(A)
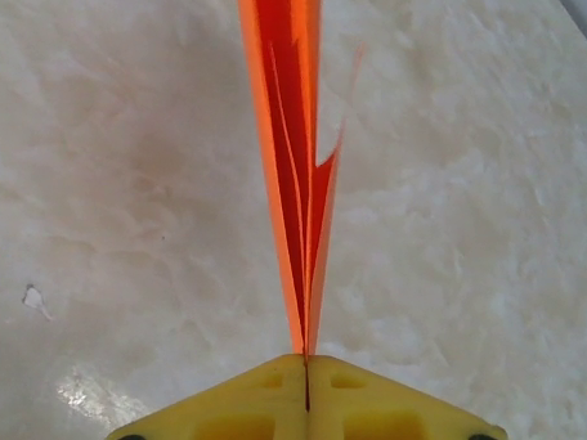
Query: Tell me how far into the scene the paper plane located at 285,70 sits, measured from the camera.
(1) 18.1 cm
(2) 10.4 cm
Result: (2) 10.4 cm
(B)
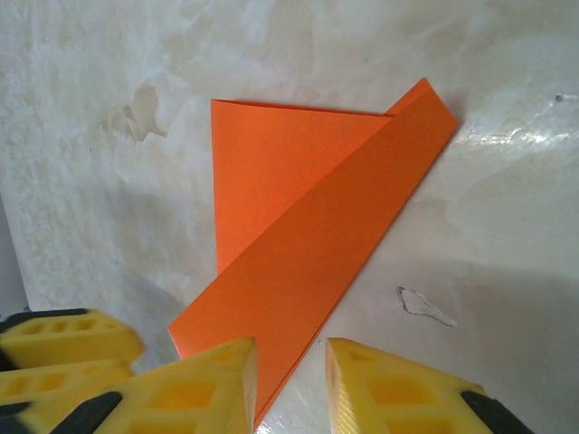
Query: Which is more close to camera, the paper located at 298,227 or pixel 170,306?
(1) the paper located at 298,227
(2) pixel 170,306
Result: (1) the paper located at 298,227
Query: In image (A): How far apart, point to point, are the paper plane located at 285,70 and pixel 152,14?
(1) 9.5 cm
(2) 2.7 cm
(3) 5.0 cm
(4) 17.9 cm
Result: (4) 17.9 cm
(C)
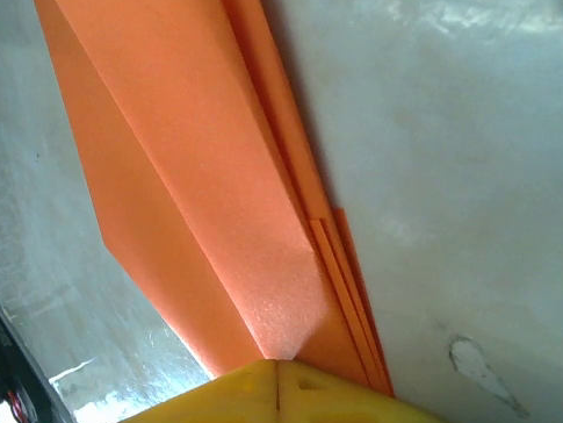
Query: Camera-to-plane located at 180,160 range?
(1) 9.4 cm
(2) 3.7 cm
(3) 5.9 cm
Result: (1) 9.4 cm
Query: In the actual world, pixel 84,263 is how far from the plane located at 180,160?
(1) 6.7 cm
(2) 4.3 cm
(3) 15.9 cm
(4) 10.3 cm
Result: (4) 10.3 cm
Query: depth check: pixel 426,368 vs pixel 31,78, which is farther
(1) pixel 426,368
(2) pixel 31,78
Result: (2) pixel 31,78
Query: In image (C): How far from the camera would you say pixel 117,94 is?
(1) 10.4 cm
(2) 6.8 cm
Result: (1) 10.4 cm
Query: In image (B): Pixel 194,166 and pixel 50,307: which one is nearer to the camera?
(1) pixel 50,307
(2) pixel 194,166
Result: (2) pixel 194,166
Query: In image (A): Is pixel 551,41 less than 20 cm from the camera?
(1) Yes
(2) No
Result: (2) No
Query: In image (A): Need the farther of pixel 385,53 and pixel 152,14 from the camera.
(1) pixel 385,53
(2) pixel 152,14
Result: (1) pixel 385,53
